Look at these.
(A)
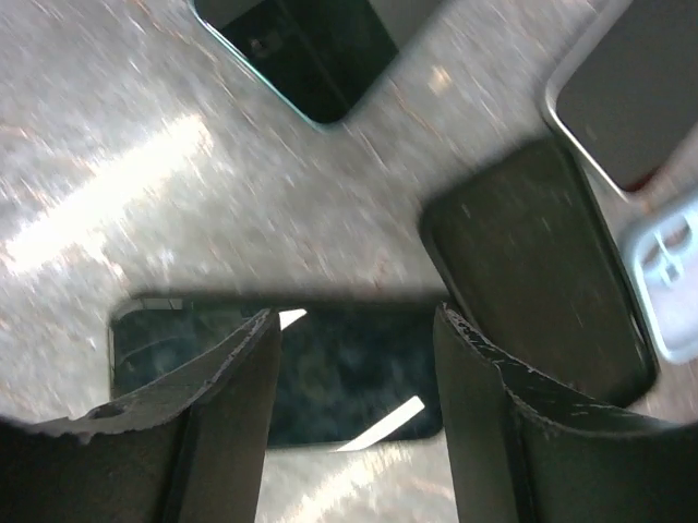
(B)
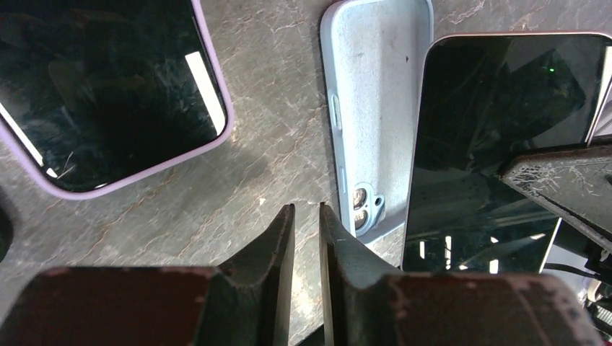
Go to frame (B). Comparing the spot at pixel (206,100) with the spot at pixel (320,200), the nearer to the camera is the spot at pixel (206,100).
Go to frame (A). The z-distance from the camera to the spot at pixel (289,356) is 20 cm.
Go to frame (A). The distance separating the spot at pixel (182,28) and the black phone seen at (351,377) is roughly 15 cm.
